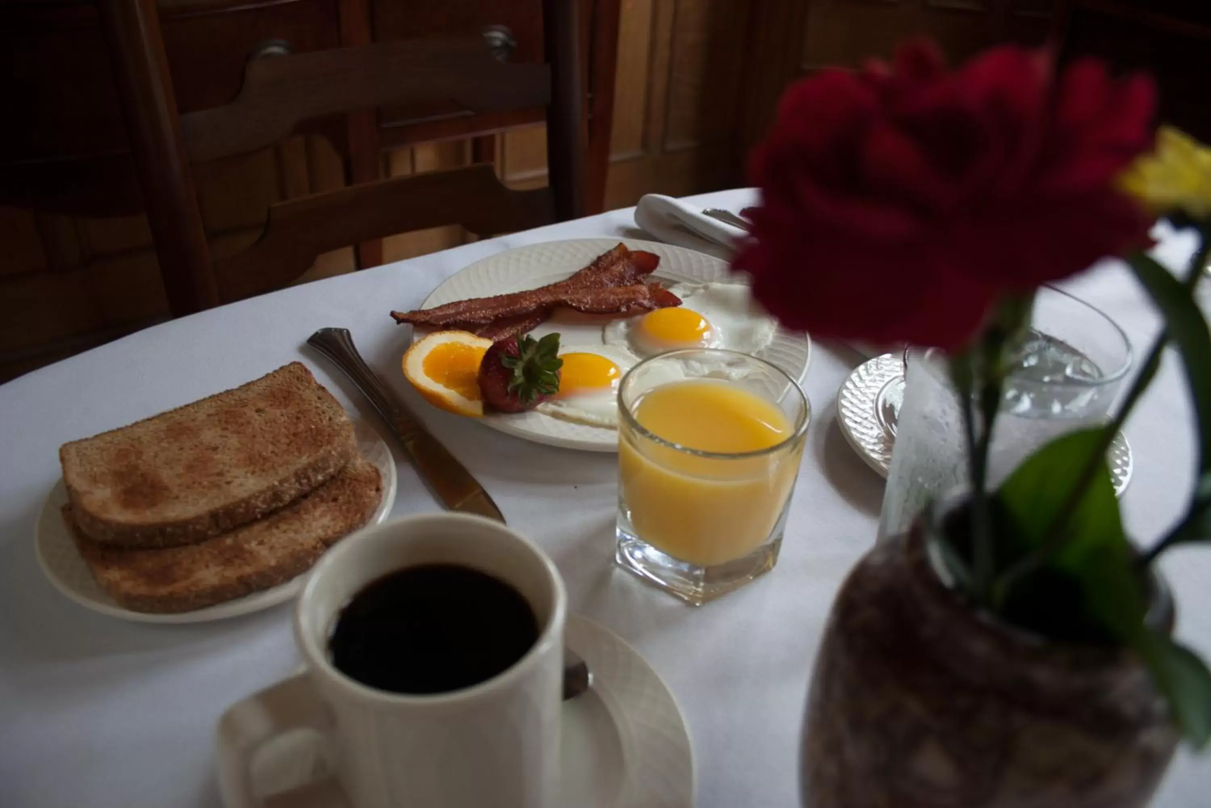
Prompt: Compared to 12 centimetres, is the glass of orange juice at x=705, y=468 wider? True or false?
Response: False.

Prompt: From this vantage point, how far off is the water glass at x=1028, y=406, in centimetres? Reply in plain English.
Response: From where the picture was taken, the water glass at x=1028, y=406 is about 50.0 centimetres away.

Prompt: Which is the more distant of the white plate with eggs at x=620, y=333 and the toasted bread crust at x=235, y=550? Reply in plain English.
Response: Checking the white plate with eggs at x=620, y=333 against the toasted bread crust at x=235, y=550, the farther from the camera turns out to be the white plate with eggs.

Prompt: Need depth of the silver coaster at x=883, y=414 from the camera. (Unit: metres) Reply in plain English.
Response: Looking through the camera, the silver coaster at x=883, y=414 is about 0.656 metres away.

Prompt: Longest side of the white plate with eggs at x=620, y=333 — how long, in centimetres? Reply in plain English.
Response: At its longest, the white plate with eggs at x=620, y=333 measures roughly 22.2 centimetres.

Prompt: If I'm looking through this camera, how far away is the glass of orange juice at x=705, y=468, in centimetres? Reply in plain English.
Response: The distance between the lens and the glass of orange juice at x=705, y=468 is 53.3 centimetres.

